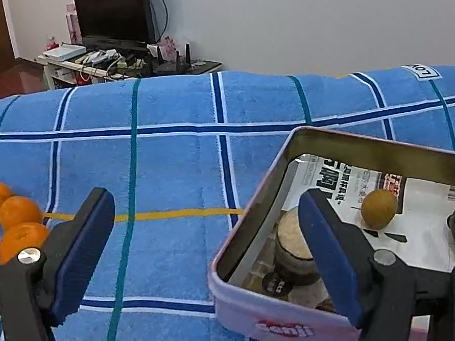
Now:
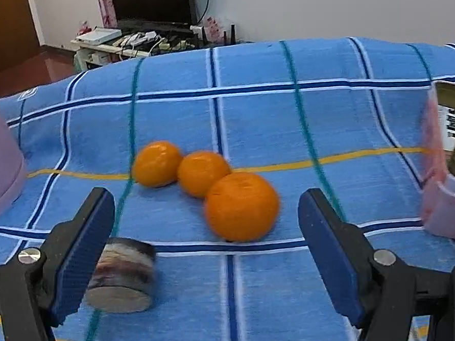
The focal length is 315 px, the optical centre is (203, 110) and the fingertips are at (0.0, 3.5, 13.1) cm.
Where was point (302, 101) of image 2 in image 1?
[137, 148]
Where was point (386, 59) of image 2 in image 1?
[249, 99]
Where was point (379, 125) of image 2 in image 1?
[224, 179]
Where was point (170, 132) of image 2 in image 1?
[18, 172]
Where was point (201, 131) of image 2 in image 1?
[41, 174]
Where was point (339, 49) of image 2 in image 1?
[193, 88]
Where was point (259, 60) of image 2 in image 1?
[106, 102]
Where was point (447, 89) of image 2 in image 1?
[316, 137]
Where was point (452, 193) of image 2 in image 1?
[222, 296]
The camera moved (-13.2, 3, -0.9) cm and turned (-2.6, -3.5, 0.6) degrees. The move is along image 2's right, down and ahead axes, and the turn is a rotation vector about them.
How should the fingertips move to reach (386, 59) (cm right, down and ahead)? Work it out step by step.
Same point in image 1: (249, 99)
Lens distortion: too large to triangulate
Depth ≈ 28.6 cm
Right of the camera ≈ 19.1 cm
Down from the camera ≈ -5.3 cm
Offset = (right, down, depth) - fingertips = (19.1, -5.3, 28.6) - (0.0, 3.5, 13.1) = (19.1, -8.8, 15.5) cm
Between the fingers? no
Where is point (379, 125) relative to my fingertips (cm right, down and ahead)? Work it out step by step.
Same point in image 1: (224, 179)
Lens distortion: too large to triangulate
Depth ≈ 26.1 cm
Right of the camera ≈ 16.4 cm
Down from the camera ≈ 1.4 cm
Offset = (right, down, depth) - fingertips = (16.4, 1.4, 26.1) - (0.0, 3.5, 13.1) = (16.4, -2.1, 13.0) cm
Between the fingers? no
